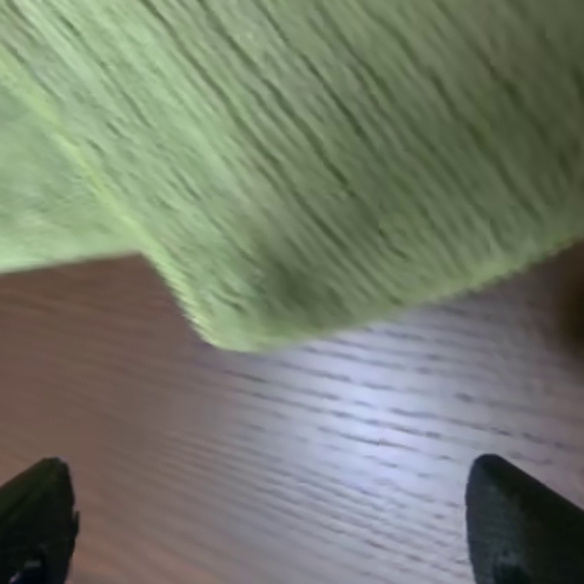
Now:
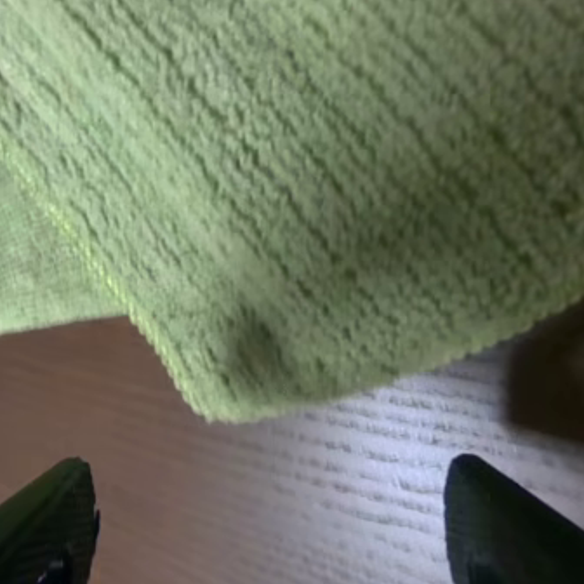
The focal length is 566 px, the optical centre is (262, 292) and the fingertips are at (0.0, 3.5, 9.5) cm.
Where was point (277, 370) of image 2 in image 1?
[291, 302]
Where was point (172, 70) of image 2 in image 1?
[204, 14]
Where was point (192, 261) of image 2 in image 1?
[210, 198]
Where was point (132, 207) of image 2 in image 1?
[152, 145]
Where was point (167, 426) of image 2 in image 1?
[165, 358]
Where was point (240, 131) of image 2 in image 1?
[268, 75]
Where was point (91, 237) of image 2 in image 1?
[106, 174]
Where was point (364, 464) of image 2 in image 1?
[361, 391]
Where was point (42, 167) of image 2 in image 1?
[58, 104]
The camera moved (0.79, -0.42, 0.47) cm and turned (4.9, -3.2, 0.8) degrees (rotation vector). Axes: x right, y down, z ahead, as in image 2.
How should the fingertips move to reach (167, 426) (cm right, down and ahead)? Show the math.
Match in image 1: (165, 358)
Lens distortion: small
Corrected for the turn = (165, 358) rotated by (-4.9, 3.2, -0.8) degrees = (197, 408)
Disparity in x = 197 - 167 = 30 px
Pixels from centre = 197 - 262 = -65 px
Depth = (focal length * move right - pixels from centre * move ahead) / disparity = (566 * 0.79 - (-65) * 0.47) / 30 = (447.14 - (-30.55)) / 30 = 477.69 / 30 = 15.9 cm
Right of the camera = (x - centre x) * depth / focal length = (167 - 262) * 15.9 / 566 = -2.7 cm
Down from the camera = (y - centre y) * depth / focal length = (426 - 292) * 15.9 / 566 = 3.8 cm
From the fingertips = (right, down, depth) - fingertips = (-2.7, 3.8, 15.9) - (0.0, 3.5, 9.5) = (-2.7, 0.3, 6.4) cm
Would the fingertips close on that exact spot? no
